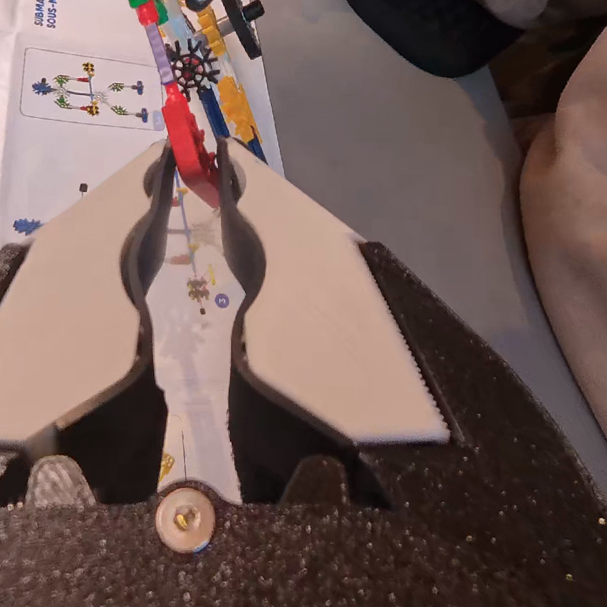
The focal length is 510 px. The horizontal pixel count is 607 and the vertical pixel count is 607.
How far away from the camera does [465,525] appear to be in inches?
2.61

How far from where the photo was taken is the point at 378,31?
35.0cm

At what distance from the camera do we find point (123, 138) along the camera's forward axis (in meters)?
0.23

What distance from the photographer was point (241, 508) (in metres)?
0.06

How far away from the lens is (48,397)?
6.7 cm

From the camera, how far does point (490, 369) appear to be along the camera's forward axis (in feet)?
0.27

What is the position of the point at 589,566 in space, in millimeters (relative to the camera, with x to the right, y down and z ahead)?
(28, 25, 66)

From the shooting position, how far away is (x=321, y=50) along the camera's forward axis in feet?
1.05

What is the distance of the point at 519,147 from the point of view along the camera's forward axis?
1.235 ft

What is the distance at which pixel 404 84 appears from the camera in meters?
0.34
